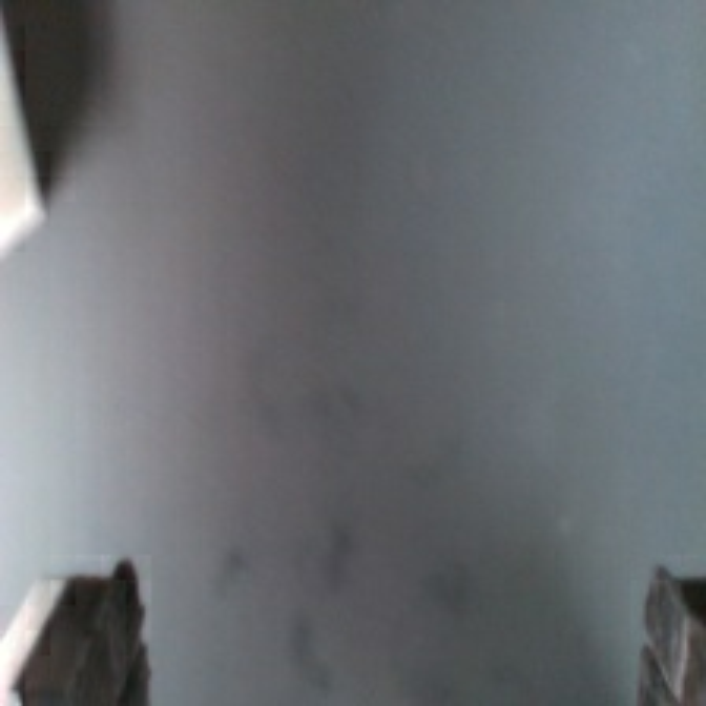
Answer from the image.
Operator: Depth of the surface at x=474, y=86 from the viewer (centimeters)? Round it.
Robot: 14
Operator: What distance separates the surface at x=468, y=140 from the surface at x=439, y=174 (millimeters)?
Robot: 10
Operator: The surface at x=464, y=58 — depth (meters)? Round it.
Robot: 0.14
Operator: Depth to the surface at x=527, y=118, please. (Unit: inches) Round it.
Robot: 6
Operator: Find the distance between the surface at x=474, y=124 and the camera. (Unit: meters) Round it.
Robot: 0.14
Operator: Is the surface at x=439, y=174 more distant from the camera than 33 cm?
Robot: nope
